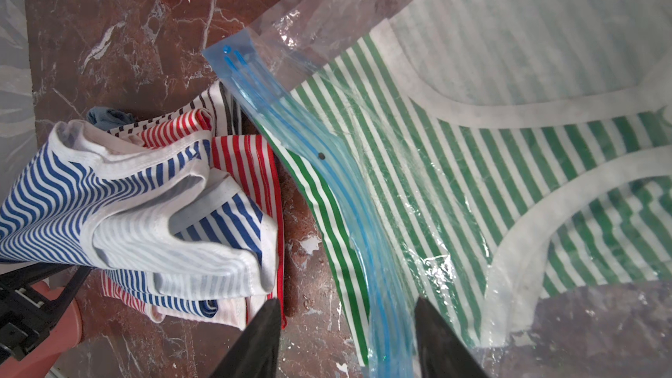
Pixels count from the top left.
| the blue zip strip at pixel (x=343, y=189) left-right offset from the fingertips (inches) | left by 0.1 |
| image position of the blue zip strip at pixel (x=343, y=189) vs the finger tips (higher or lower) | higher |
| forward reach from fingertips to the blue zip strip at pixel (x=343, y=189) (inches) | 3.7 |
